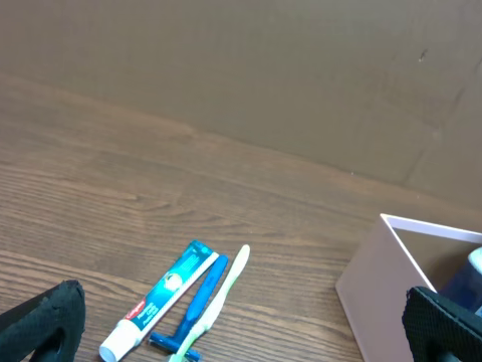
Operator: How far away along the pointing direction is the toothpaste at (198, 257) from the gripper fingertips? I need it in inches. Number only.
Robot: 7.1
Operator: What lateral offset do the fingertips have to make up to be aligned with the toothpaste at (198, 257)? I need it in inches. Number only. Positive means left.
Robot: +1.8
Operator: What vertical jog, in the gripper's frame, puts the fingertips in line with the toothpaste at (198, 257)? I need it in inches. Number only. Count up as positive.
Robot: -5.2
